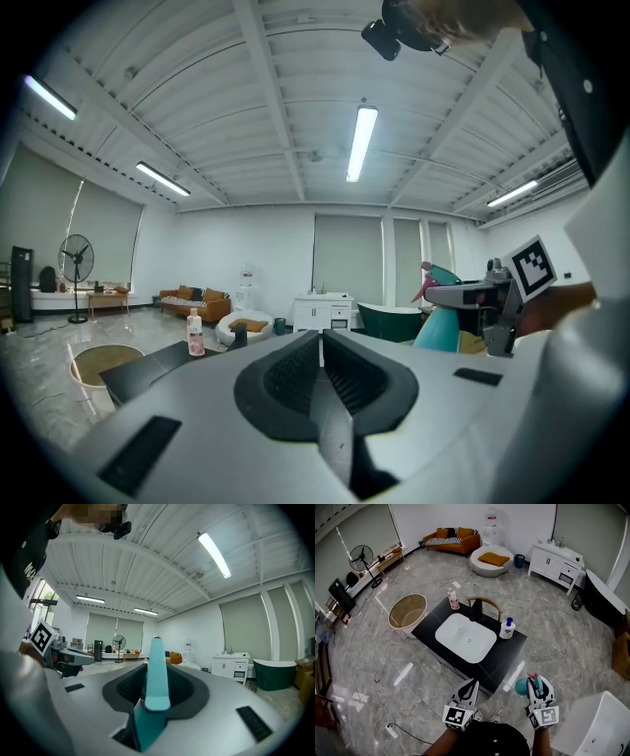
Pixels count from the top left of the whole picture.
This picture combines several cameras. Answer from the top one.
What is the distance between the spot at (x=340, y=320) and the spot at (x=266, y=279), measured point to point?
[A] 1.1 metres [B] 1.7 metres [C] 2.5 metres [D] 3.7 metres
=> B
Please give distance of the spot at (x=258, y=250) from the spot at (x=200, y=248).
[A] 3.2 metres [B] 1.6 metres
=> B
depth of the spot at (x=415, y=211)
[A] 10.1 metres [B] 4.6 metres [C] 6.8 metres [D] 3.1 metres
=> D
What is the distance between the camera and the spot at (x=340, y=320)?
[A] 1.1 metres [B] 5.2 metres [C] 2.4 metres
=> C
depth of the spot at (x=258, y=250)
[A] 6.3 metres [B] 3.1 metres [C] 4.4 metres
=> B
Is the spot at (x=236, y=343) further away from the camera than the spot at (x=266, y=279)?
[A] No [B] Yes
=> A
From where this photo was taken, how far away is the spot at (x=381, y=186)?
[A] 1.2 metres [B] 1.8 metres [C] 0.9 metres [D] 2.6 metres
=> D
